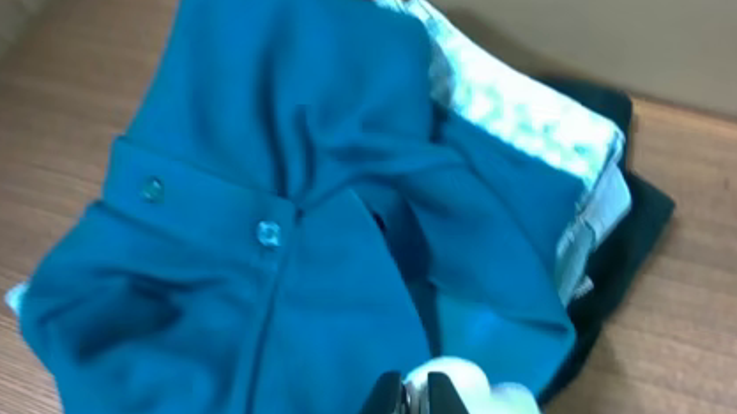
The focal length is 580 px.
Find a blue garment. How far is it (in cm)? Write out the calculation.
Pixel: (287, 64)
Endpoints: (22, 310), (488, 138)
Span in pixels = √((488 - 22)² + (310 - 138)²) = 497 px
Real span ≈ 22.8 cm
Depth = focal length × real span / span in pixels = 580 × 22.8 / 497 = 26.6 cm
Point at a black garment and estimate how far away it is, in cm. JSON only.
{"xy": [624, 250], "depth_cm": 31.5}
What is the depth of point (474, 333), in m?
0.232
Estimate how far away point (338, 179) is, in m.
0.272
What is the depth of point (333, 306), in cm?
23.2
